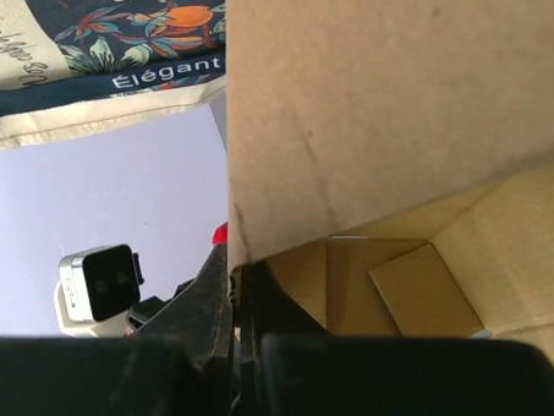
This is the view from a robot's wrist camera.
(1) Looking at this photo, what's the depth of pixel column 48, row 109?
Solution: I'd say 37.3 cm.
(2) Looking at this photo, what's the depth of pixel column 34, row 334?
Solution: I'd say 70.0 cm.
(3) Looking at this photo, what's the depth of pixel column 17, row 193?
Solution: I'd say 73.3 cm.
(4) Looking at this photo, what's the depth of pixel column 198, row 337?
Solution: I'd say 7.9 cm.
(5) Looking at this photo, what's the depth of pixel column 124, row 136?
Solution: I'd say 77.6 cm.
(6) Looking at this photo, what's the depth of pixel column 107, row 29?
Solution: I'd say 31.1 cm.
